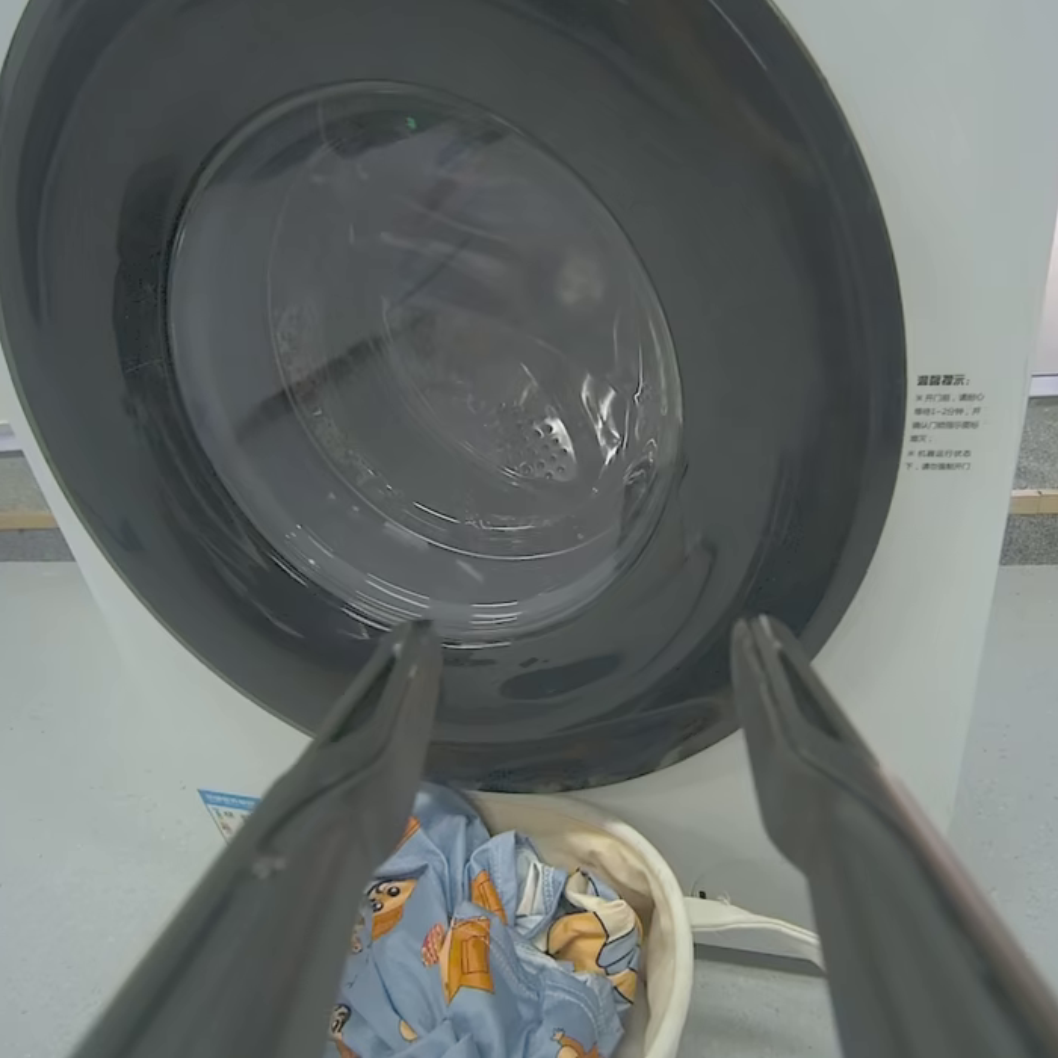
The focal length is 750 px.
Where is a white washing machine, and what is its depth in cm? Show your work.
Location: (519, 287)
Opposite edges: (29, 455), (1014, 455)
Apparent span = 1014 - 29 = 985 px
Real span ≈ 54.5 cm
Distance = focal length · real span / apparent span = 750 · 54.5 / 985 = 41.5 cm
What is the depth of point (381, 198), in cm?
37.6
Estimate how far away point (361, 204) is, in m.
0.38
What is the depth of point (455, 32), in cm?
29.7
